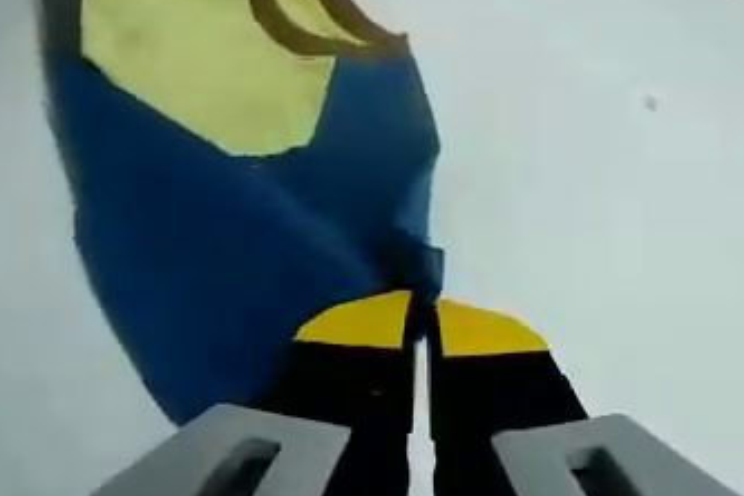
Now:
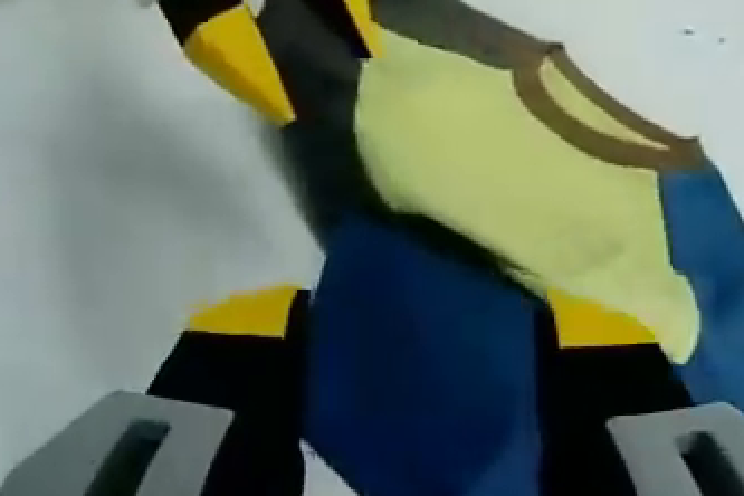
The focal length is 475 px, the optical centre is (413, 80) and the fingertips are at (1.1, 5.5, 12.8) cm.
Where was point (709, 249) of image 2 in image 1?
[369, 130]
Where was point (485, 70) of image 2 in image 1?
out of view
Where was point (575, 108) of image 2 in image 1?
[292, 6]
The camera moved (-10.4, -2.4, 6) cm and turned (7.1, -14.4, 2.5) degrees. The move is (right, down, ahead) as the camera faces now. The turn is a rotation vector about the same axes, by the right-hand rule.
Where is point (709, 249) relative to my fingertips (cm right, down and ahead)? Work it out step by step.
Same point in image 1: (369, 130)
Lens distortion: too large to triangulate
Estimated depth ≈ 19.0 cm
Right of the camera ≈ 14.6 cm
Down from the camera ≈ 8.3 cm
From the fingertips = (right, down, depth) - fingertips = (14.6, 8.3, 19.0) - (1.1, 5.5, 12.8) = (13.5, 2.8, 6.2) cm
Is that point where the fingertips would close? no
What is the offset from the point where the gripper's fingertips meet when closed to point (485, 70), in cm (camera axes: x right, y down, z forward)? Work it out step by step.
Same point in image 1: out of view, so can't triangulate
Estimated depth ≈ 30.5 cm
Right of the camera = (x - centre x) × depth / focal length = (485 - 413) × 30.5 / 475 = 4.6 cm
Down from the camera = (y - centre y) × depth / focal length = (70 - 80) × 30.5 / 475 = -0.6 cm
From the fingertips = (right, down, depth) - fingertips = (4.6, -0.6, 30.5) - (1.1, 5.5, 12.8) = (3.5, -6.1, 17.7) cm
Is that point where the fingertips would close? no
